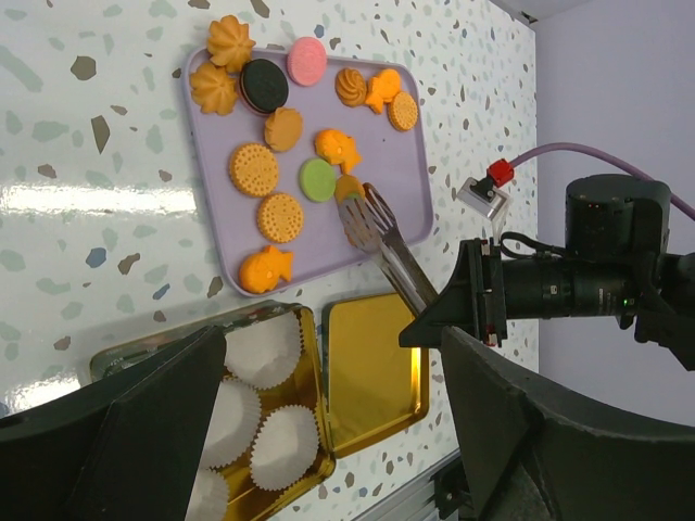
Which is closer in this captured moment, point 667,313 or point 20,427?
point 20,427

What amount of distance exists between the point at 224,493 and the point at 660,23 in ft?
3.007

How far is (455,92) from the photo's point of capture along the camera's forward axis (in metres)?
0.620

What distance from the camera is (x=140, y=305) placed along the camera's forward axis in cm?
32.8

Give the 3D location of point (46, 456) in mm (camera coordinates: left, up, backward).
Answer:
(45, -28, -61)

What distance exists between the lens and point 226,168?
37.1 cm

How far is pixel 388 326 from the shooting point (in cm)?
52.7

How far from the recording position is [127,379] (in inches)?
3.72

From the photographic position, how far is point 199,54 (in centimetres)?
34.9

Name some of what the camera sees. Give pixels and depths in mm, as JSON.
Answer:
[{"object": "cookies", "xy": [253, 168], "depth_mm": 378}, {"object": "brownish cookie", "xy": [348, 187], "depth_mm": 447}, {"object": "lilac tray", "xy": [396, 157], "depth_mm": 527}]

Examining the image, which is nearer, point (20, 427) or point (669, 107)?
point (20, 427)

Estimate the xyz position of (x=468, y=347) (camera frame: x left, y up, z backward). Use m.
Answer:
(-0.032, -0.023, -0.118)

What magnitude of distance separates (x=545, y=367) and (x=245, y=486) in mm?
711

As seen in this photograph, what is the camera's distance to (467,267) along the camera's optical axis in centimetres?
37.2

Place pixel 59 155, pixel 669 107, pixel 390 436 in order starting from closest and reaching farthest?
pixel 59 155 → pixel 390 436 → pixel 669 107

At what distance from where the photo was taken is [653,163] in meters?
0.713

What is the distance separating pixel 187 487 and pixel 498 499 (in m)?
0.080

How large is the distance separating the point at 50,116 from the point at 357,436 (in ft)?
1.388
